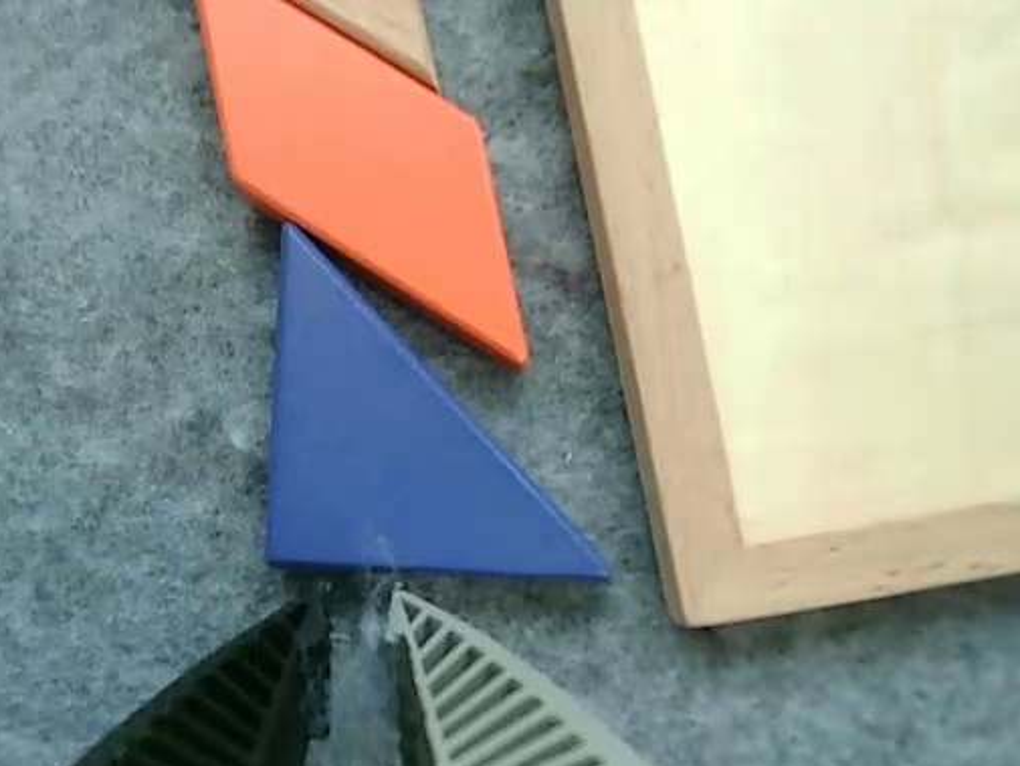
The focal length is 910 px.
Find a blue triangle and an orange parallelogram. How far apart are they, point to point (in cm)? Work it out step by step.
Blue triangle: pixel (388, 480), depth ~ 12.3 cm
Orange parallelogram: pixel (352, 152), depth ~ 12.6 cm
Offset in the image plane ~ 4.5 cm
Depth offset = 12.6 - 12.3 = 0.3 cm
Straight-line distance = sqrt(offset in the image plane**2 + depth offset**2) = sqrt(4.5**2 + 0.3**2) = 4.5 cm
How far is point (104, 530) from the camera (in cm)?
13.4
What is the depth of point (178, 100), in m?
0.136
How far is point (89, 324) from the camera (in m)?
0.136
